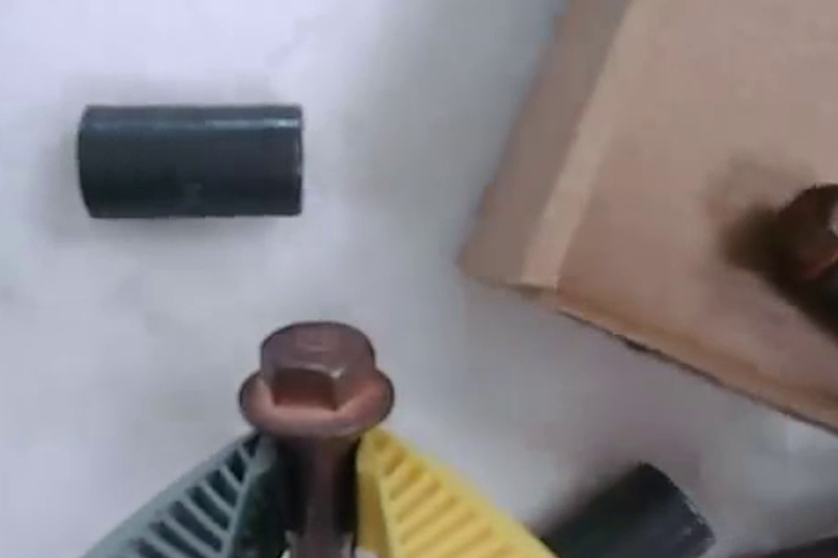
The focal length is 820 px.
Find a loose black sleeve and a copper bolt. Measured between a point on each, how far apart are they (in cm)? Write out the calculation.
Loose black sleeve: pixel (191, 162), depth ≈ 13.0 cm
Copper bolt: pixel (317, 388), depth ≈ 11.3 cm
Offset in the image plane ≈ 4.0 cm
Depth offset = 13.0 - 11.3 = 1.7 cm
Distance = sqrt(offset in the image plane^2 + depth offset^2) = sqrt(4.0^2 + 1.7^2) = 4.3 cm
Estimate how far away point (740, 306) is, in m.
0.150
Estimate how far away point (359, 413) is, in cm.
11.4
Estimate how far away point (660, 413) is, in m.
0.154
